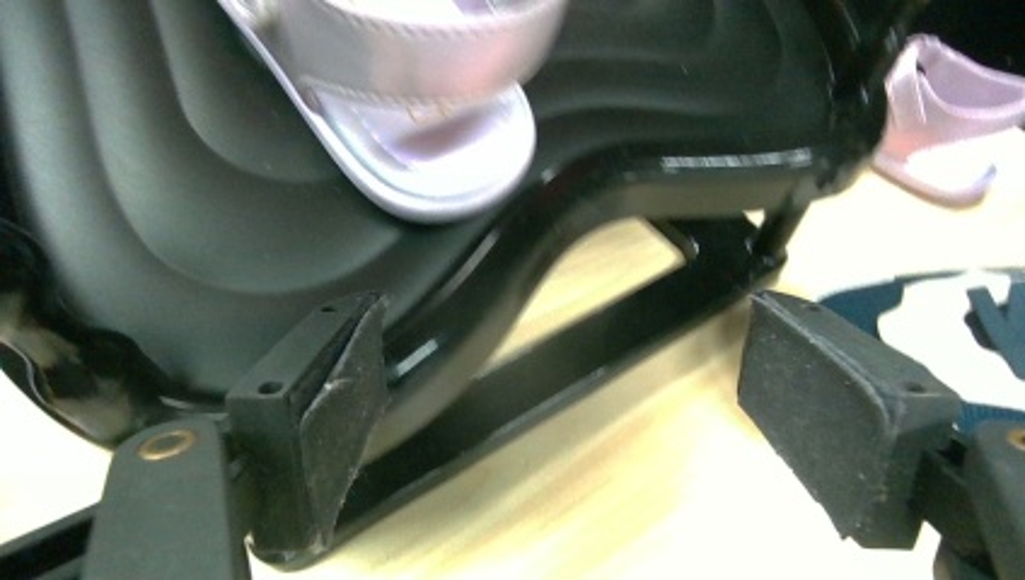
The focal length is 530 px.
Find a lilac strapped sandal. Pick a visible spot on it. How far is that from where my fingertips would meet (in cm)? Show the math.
Where the fingertips would meet: at (557, 325), depth ≈ 11.4 cm
Lilac strapped sandal: at (956, 100), depth ≈ 32.0 cm
Forward = object depth - fingertip depth = 32.0 - 11.4 = 20.6 cm
Right of the fingertips ≈ 26.3 cm
Down from the fingertips ≈ -12.4 cm
Distance = sqrt(forward^2 + right^2 + down^2) = sqrt(20.6^2 + 26.3^2 + (-12.4)^2) = 35.6 cm
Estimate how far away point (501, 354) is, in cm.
23.3
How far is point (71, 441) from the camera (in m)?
0.207
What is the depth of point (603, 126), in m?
0.156
